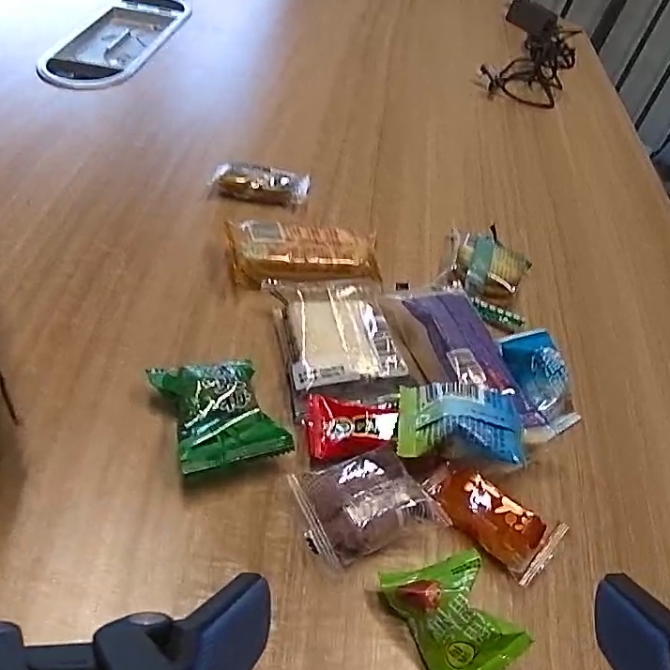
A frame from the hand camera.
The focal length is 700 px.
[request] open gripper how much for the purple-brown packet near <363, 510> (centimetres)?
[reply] approximately 5.2 cm
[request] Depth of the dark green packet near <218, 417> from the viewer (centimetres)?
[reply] approximately 30.7 cm
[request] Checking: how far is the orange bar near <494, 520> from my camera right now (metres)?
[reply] approximately 0.332 m
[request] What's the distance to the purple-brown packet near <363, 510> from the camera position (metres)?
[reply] approximately 0.305 m
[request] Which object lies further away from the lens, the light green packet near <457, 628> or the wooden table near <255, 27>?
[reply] the wooden table
